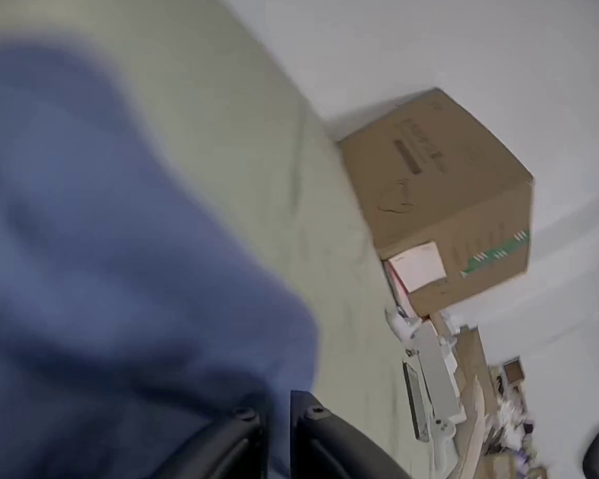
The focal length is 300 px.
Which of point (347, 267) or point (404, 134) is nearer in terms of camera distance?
point (347, 267)

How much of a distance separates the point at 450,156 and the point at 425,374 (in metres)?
0.639

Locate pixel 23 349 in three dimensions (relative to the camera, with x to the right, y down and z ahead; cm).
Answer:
(-10.4, 3.8, 7.3)

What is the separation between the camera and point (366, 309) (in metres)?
0.449

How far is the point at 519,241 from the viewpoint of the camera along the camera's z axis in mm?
811

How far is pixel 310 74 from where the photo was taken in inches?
38.44

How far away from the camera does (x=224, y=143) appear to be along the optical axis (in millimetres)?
268

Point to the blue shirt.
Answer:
[23, 276]

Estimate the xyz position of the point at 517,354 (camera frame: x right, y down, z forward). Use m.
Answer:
(2.055, 0.993, 2.133)

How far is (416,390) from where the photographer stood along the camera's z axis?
527 millimetres

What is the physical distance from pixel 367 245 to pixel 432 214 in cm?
22.7

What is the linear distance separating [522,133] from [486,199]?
0.911m

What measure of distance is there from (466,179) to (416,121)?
0.369m

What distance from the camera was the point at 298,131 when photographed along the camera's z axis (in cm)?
59.6

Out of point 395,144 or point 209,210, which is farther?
point 395,144

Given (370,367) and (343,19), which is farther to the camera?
(343,19)

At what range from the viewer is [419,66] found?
972 millimetres

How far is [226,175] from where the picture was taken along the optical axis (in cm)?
24.2
